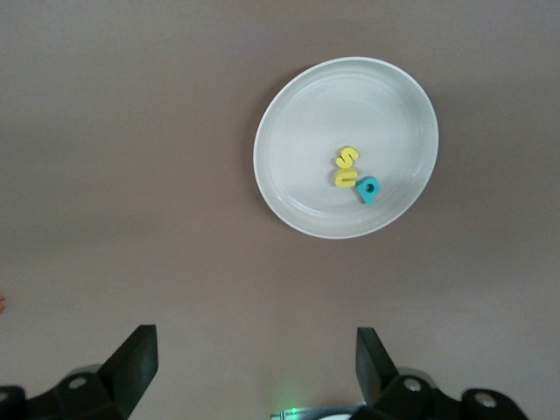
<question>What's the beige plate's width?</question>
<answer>About 0.20 m, judging by the image.</answer>
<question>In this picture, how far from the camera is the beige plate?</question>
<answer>0.35 m.</answer>
